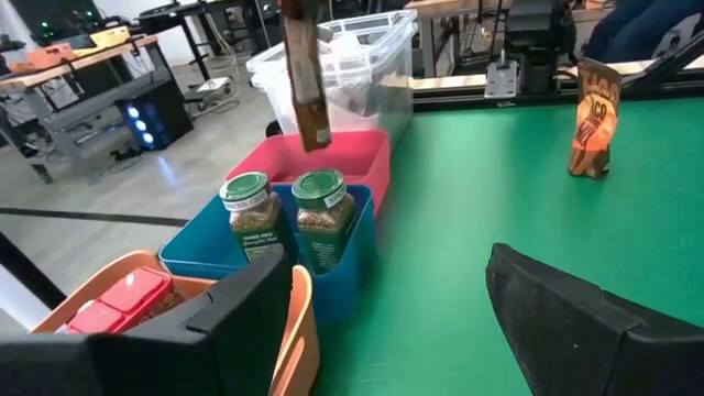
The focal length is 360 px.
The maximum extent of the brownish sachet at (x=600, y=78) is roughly 12.1cm.
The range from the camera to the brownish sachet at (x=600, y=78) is 36.4cm.
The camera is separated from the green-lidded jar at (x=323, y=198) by 28.9cm.
